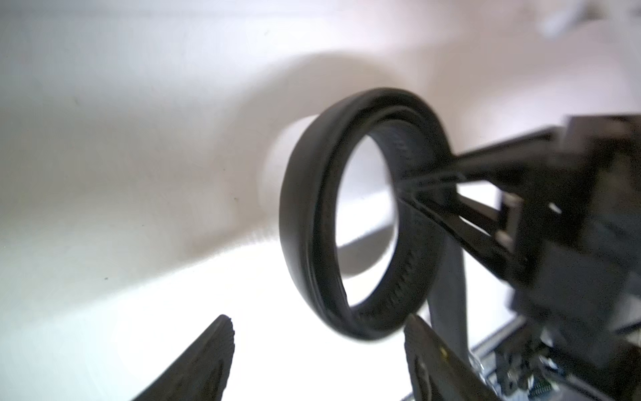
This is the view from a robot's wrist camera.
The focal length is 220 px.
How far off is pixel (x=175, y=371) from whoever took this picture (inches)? 2.5
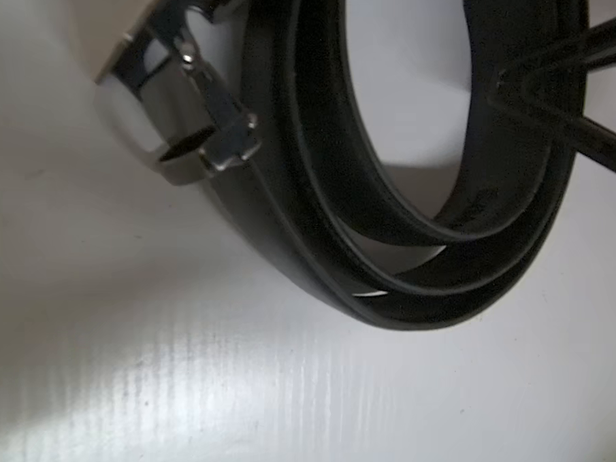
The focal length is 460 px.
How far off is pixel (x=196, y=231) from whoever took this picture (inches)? 5.5
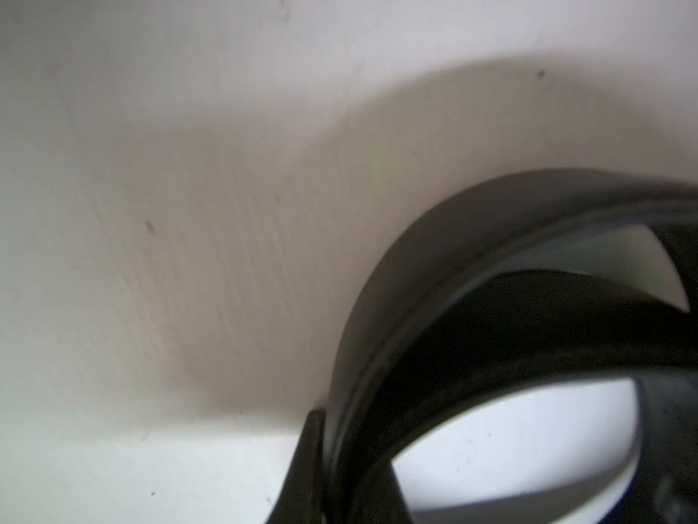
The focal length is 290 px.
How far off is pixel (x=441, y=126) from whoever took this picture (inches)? 2.5
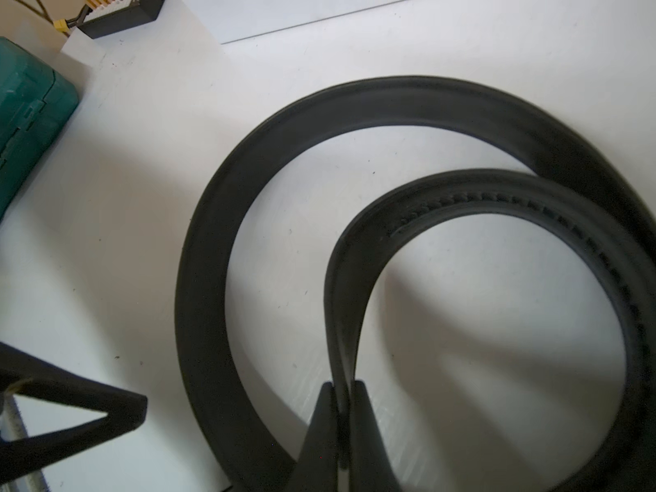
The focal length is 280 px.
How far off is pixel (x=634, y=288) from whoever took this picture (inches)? 3.8
